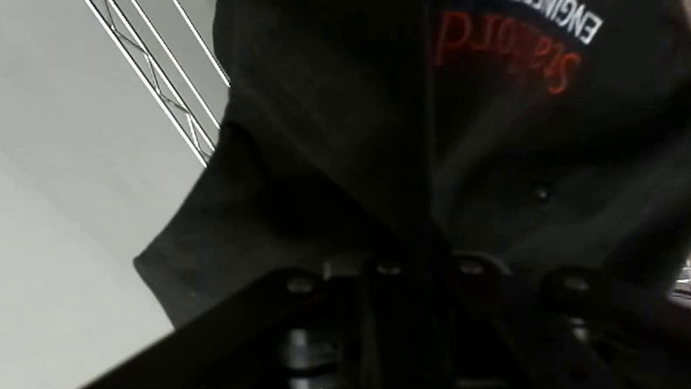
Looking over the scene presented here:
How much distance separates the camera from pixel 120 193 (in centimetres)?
76.8

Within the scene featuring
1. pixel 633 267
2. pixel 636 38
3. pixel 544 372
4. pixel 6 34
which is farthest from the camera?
pixel 6 34

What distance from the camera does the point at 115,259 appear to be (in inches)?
29.19

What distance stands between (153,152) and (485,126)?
73.0 cm

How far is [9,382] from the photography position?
0.612 m

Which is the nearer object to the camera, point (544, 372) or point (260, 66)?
point (544, 372)

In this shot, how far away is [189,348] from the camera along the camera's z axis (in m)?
0.101

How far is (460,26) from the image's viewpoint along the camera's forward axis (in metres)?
0.152

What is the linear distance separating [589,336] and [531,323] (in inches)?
0.80

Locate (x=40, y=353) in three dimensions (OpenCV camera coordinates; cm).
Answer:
(-32.1, 16.7, 64.3)

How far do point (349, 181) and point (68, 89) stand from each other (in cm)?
69.0

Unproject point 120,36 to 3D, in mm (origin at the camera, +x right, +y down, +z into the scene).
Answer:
(-167, -118, 456)

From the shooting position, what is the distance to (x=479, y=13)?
153 mm

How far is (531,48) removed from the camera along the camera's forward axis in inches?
6.29

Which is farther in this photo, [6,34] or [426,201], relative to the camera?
[6,34]

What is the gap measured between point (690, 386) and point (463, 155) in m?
0.065

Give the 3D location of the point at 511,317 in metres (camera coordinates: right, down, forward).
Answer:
(0.027, 0.020, 0.108)

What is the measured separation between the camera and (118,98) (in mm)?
795

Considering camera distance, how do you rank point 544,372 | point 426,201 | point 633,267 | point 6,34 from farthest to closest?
point 6,34, point 633,267, point 426,201, point 544,372

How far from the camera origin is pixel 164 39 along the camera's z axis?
45.3 centimetres

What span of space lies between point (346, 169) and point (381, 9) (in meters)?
0.039
